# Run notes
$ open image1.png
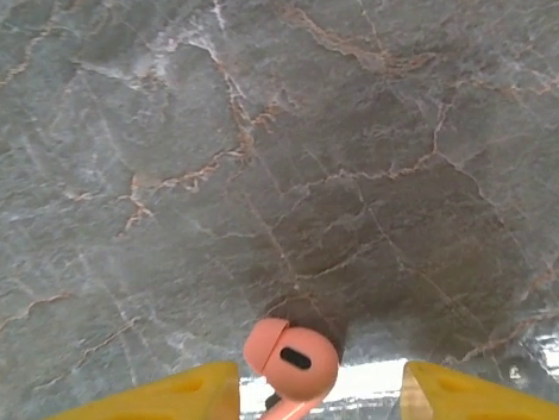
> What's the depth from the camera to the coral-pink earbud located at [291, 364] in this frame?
roughly 97 millimeters
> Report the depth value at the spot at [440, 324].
roughly 98 millimeters
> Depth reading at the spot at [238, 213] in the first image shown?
roughly 105 millimeters
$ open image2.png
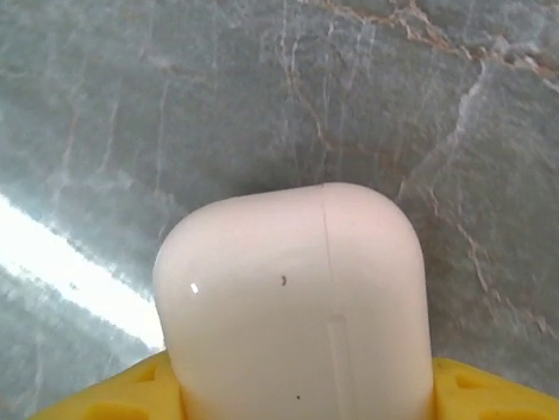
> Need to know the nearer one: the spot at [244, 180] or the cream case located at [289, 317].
the cream case located at [289, 317]
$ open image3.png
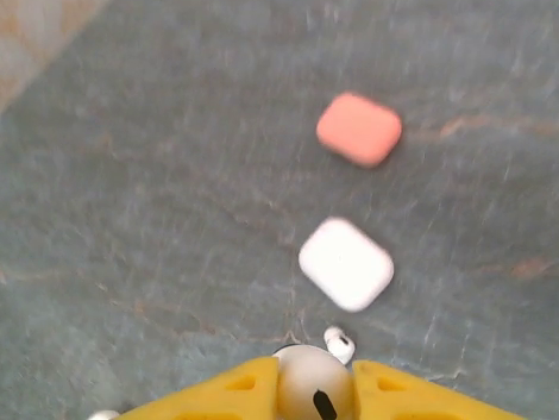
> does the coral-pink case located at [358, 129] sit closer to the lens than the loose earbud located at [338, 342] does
no
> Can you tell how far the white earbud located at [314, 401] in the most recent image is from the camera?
roughly 84 millimeters
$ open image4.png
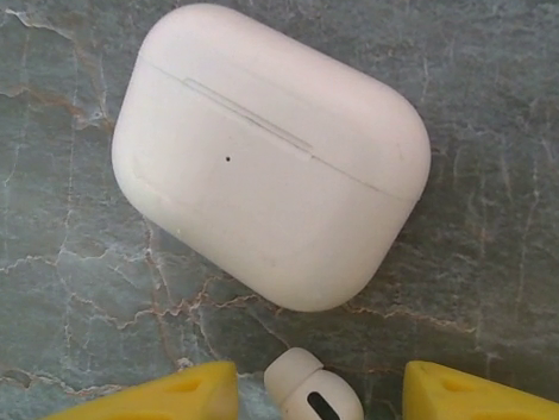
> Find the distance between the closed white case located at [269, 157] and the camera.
roughly 78 millimeters
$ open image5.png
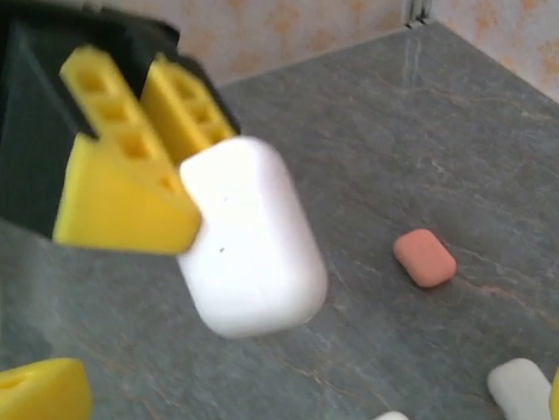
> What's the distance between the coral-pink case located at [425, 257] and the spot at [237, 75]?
roughly 494 millimeters
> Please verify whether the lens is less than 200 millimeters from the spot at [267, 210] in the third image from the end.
no
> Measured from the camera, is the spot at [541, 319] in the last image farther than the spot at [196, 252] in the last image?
yes
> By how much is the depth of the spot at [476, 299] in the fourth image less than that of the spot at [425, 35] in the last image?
654 millimeters
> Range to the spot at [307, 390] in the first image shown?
roughly 97 millimeters
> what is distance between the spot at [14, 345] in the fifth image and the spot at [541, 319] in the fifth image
roughly 477 millimeters
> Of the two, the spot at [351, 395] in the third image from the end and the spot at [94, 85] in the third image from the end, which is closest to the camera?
the spot at [351, 395] in the third image from the end
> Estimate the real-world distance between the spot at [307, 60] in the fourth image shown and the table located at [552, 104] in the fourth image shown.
roughly 43 millimeters
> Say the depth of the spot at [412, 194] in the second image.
roughly 94 millimeters
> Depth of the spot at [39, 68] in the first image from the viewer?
roughly 111 millimeters
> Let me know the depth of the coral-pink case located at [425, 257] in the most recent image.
roughly 433 millimeters
